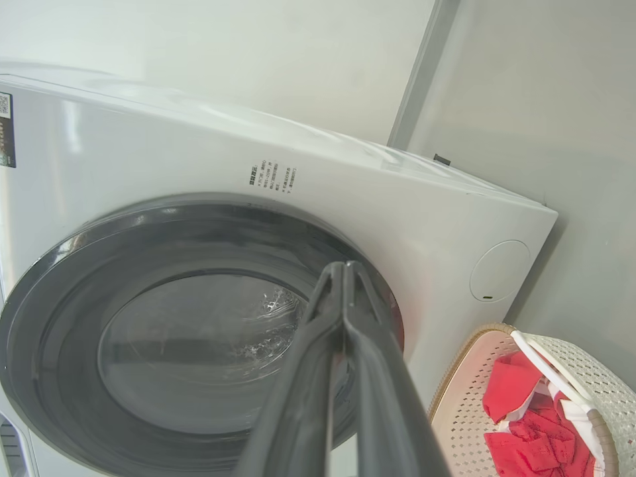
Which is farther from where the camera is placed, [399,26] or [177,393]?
[399,26]

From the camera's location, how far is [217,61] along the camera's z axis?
84.6cm

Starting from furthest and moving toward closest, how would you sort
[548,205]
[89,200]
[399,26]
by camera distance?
[399,26], [548,205], [89,200]

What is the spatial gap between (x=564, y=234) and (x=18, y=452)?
91.1cm

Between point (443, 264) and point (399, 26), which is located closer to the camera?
point (443, 264)

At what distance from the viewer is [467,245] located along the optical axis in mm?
461

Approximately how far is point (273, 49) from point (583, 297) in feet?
2.804

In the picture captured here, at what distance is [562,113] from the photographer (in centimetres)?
51.3

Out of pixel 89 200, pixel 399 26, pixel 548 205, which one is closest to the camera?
pixel 89 200

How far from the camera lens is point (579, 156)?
0.468m

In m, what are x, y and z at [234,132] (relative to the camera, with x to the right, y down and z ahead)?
(-0.089, -0.114, 0.373)

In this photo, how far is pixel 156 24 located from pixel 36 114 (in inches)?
23.48

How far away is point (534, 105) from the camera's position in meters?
0.577

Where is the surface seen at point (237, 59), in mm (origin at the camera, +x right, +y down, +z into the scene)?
(-193, -437, 849)

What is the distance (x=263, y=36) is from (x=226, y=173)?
0.618 m

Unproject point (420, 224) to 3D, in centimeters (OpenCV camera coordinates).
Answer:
(14.1, -1.9, 43.8)

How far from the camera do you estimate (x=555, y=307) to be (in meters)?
0.461

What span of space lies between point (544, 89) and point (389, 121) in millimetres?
454

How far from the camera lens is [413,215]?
17.01 inches

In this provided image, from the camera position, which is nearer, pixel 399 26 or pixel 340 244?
pixel 340 244

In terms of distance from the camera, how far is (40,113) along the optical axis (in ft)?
1.109

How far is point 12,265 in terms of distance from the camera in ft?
1.254

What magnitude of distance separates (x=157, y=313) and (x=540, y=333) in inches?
22.72
